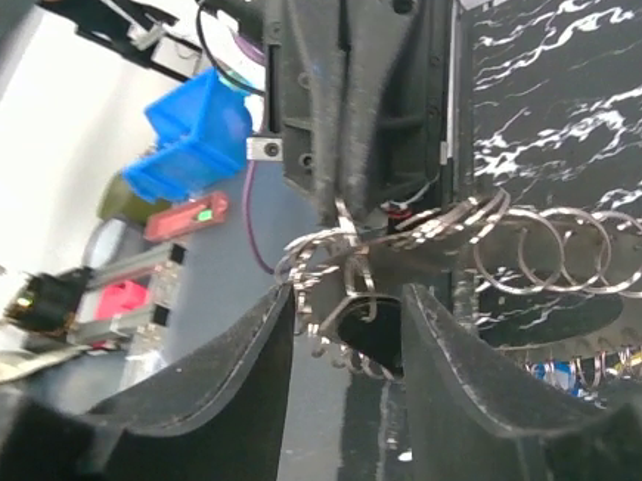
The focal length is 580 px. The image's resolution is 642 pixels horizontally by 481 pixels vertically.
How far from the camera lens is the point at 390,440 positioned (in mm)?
563

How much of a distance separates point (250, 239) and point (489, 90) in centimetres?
40.0

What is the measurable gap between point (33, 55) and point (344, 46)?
2.642 meters

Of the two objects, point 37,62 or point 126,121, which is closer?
point 37,62

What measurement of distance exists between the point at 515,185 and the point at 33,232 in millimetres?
2211

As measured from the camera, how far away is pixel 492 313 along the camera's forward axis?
54.6cm

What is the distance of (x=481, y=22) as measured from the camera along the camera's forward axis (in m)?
0.732

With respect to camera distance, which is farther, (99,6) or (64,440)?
(99,6)

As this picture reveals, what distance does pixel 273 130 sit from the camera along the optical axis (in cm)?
24.0

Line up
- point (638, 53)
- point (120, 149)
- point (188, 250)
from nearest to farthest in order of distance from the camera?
point (638, 53), point (188, 250), point (120, 149)

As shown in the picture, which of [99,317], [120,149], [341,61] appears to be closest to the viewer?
[341,61]

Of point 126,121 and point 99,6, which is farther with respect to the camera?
point 126,121

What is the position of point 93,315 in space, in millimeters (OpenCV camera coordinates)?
(-415, 136, 1085)

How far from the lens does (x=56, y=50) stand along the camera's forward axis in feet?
8.209

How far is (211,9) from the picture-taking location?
299mm

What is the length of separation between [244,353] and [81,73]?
109.56 inches

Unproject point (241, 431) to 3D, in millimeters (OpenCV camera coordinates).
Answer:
(-12, 28, 87)

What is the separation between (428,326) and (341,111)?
0.080m

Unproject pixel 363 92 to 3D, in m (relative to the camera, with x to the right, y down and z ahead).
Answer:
(0.013, -0.044, 0.169)

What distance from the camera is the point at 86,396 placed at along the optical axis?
1000 millimetres

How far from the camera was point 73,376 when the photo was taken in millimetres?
1037

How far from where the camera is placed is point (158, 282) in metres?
0.983

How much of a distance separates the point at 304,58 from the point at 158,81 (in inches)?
107.10
